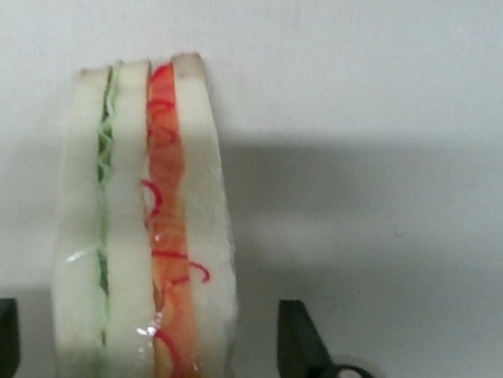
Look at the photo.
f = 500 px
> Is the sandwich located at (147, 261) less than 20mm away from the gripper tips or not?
no
